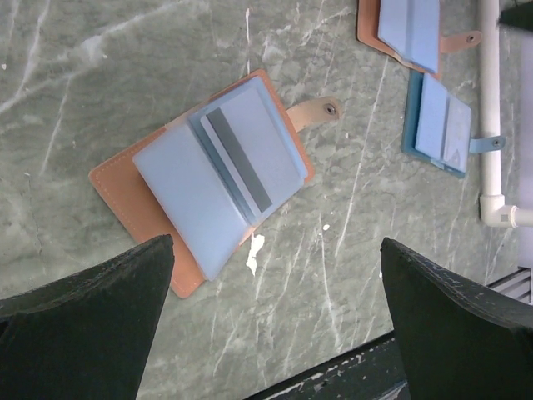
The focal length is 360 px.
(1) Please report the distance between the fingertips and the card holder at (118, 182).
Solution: approx. 12.4 cm
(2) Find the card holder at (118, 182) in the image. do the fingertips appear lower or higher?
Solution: lower
